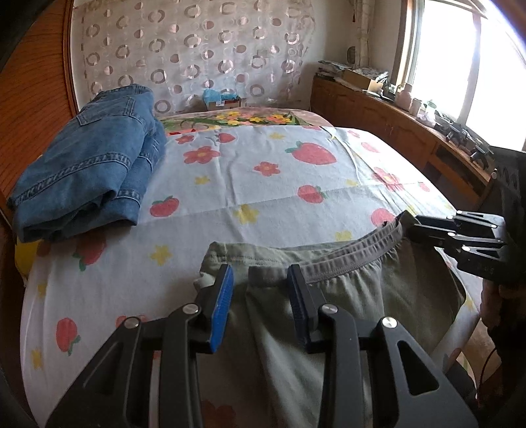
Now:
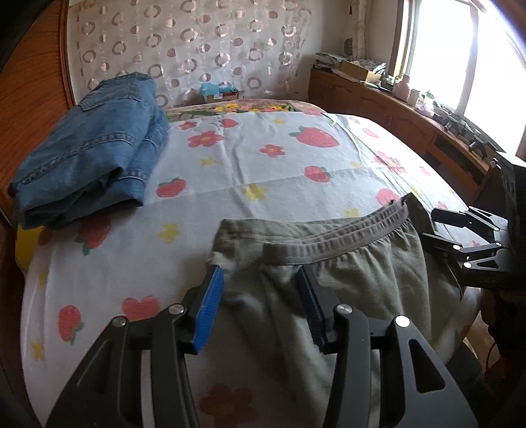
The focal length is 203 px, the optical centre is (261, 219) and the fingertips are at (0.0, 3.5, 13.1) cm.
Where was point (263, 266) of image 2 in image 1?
[249, 289]
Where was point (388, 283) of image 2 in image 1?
[375, 310]
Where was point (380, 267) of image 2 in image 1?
[369, 293]
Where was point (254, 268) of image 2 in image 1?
[240, 290]
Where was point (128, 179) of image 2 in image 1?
[122, 199]
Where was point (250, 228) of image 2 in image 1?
[240, 252]
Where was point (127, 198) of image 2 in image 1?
[121, 218]
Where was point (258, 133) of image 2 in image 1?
[254, 150]
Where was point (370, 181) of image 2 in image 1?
[365, 200]
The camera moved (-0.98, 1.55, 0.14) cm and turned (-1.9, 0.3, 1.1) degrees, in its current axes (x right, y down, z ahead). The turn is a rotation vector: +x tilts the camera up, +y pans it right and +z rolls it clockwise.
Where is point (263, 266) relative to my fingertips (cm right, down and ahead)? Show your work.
Same point in image 1: (249, 289)
Lens distortion: too large to triangulate
Estimated depth ≈ 12.8 cm
Right of the camera = (x - centre x) × depth / focal length = (263 - 261) × 12.8 / 203 = 0.1 cm
Down from the camera = (y - centre y) × depth / focal length = (266 - 219) × 12.8 / 203 = 3.0 cm
From the fingertips = (right, down, depth) - fingertips = (0.1, 3.0, 12.8) - (0.0, 3.5, 13.1) = (0.1, -0.5, -0.3) cm
Between the fingers? yes
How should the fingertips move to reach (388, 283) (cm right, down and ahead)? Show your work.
Same point in image 1: (375, 310)
Lens distortion: too large to triangulate
Estimated depth ≈ 11.7 cm
Right of the camera ≈ 8.9 cm
Down from the camera ≈ 4.5 cm
From the fingertips = (right, down, depth) - fingertips = (8.9, 4.5, 11.7) - (0.0, 3.5, 13.1) = (8.9, 1.0, -1.4) cm
Between the fingers? no
